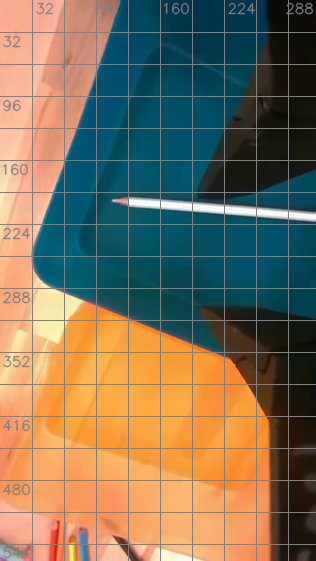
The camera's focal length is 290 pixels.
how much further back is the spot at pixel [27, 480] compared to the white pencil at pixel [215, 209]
7.1 centimeters, approximately.
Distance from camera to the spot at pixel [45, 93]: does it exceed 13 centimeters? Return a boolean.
true
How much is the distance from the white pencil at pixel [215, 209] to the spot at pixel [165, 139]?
Around 6.6 centimeters.
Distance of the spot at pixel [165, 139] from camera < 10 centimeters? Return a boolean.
false
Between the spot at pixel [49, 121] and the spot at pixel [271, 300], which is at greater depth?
Looks like the spot at pixel [271, 300].
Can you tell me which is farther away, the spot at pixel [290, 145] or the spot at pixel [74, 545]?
The spot at pixel [74, 545], I'd say.
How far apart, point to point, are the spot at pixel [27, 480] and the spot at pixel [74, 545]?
Just about 10.4 centimeters.
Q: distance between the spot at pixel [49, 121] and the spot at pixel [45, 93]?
Best guess: 1.9 centimeters.
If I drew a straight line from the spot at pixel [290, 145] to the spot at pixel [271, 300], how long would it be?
roughly 20.3 centimeters
